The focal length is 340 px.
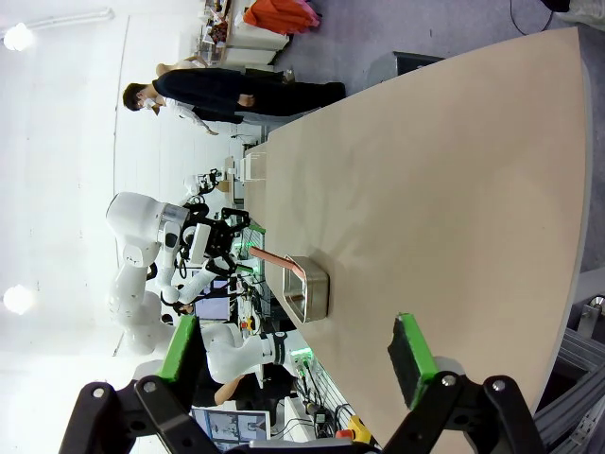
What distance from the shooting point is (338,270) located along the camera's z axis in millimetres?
686

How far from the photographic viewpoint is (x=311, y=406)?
1.192 meters

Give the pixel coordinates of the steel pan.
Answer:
[307, 288]

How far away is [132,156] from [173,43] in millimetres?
1808

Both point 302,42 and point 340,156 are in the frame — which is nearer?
point 340,156

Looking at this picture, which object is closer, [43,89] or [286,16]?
[286,16]

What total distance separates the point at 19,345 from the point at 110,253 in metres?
2.433

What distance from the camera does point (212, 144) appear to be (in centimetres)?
480.1

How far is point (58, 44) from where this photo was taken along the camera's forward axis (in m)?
3.591

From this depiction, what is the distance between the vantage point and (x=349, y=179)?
0.630 meters

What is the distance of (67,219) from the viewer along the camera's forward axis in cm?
416.0

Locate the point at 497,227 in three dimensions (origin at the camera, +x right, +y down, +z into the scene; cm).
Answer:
(19.5, -0.5, 30.8)

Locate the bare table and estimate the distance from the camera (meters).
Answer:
(424, 170), 0.419 meters

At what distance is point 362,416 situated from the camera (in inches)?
22.80

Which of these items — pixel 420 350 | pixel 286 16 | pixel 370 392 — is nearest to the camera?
pixel 420 350

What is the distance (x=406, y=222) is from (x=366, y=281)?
0.153 m

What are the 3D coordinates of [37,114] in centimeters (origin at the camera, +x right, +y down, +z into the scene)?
(-389.4, -171.2, 368.3)

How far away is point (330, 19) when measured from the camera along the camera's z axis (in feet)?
9.035

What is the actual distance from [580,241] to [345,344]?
1.669ft
